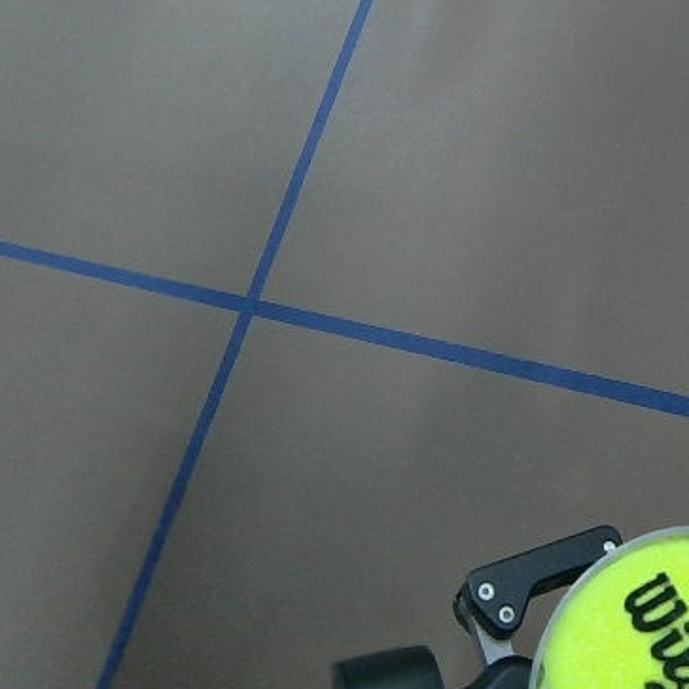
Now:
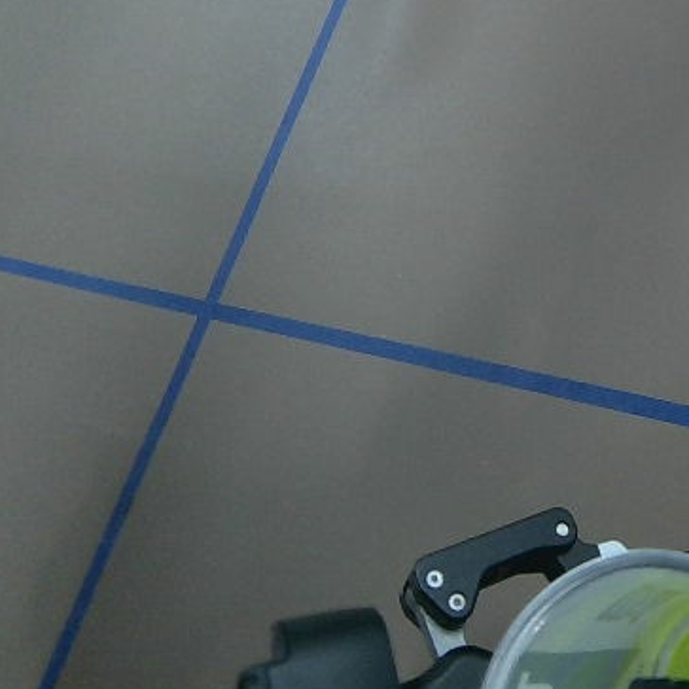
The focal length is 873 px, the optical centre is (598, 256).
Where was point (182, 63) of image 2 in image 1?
[217, 61]
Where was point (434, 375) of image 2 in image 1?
[468, 372]
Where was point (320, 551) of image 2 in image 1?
[363, 541]
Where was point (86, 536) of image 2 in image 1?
[142, 524]
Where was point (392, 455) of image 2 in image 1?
[429, 449]
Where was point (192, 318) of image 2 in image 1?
[234, 315]
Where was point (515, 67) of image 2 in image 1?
[541, 63]
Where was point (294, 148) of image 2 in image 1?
[327, 146]
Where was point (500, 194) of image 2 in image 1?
[529, 192]
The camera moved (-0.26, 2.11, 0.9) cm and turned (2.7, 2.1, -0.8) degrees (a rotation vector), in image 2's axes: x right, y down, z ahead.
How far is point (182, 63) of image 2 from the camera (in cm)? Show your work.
In image 1: (217, 61)
Lens distortion: small
Corrected for the turn = (217, 61) rotated by (-2.7, -2.1, 0.8) degrees = (185, 95)
Parallax in y = 95 − 63 = 32 px
Pixels from centre = 95 − 256 = -161 px
Depth = (focal length × move down − pixels from centre × move ahead) / parallax = (873 × 2.11 − (-161) × 0.9) / 32 = (1842.03 − (-144.9)) / 32 = 1986.93 / 32 = 62.1 cm
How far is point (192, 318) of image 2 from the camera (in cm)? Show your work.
In image 1: (234, 315)
Lens distortion: small
Corrected for the turn = (234, 315) rotated by (-2.7, -2.1, 0.8) degrees = (193, 352)
Parallax in y = 352 − 318 = 34 px
Pixels from centre = 352 − 256 = 96 px
Depth = (focal length × move down − pixels from centre × move ahead) / parallax = (873 × 2.11 − 96 × 0.9) / 34 = (1842.03 − 86.4) / 34 = 1755.63 / 34 = 51.6 cm
